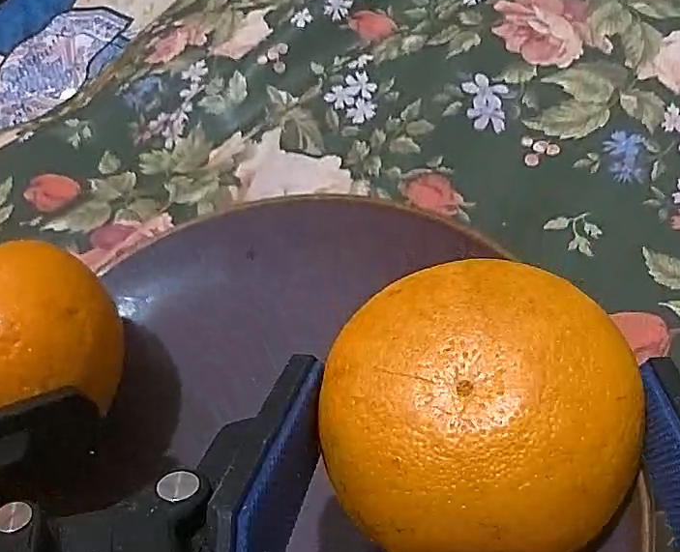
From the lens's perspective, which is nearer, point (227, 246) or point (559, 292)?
point (559, 292)

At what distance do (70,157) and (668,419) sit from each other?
0.290 m

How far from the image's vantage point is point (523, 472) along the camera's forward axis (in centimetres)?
8.6

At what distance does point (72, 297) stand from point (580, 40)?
228 mm

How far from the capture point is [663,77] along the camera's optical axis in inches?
8.49

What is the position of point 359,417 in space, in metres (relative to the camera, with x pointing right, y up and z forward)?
(0.003, -0.024, 0.102)

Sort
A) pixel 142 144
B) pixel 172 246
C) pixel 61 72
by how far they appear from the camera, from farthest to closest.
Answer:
pixel 61 72, pixel 142 144, pixel 172 246

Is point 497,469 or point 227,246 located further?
point 227,246

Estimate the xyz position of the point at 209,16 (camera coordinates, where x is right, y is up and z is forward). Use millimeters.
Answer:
(-101, 180, 395)

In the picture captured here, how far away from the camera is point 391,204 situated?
18.2 centimetres

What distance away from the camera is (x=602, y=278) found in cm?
17.2

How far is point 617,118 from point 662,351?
0.344ft

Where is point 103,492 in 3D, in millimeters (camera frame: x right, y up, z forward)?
(-73, -64, 161)

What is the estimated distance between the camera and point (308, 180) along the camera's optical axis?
0.229m

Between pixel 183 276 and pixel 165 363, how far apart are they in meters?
0.030

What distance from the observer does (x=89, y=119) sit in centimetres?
30.1

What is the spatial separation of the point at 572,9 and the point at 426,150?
0.364 ft

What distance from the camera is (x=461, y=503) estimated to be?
8.8 cm

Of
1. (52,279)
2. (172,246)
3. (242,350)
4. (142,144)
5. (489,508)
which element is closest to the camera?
(489,508)

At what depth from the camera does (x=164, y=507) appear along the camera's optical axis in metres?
0.078

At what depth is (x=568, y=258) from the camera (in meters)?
0.180

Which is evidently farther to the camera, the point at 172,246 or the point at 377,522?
the point at 172,246

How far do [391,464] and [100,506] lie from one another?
0.359ft
